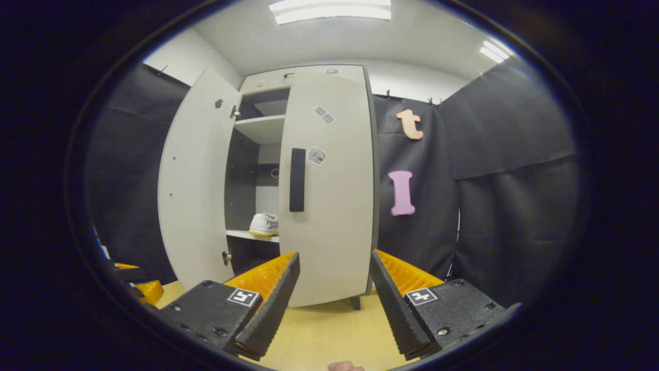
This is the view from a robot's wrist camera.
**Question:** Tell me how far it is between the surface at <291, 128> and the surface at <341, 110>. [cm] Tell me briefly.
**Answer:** Roughly 16.6 cm.

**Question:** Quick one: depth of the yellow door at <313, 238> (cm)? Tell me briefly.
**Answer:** I can't see the yellow door here.

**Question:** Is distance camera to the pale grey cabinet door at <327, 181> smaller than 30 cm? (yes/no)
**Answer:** No

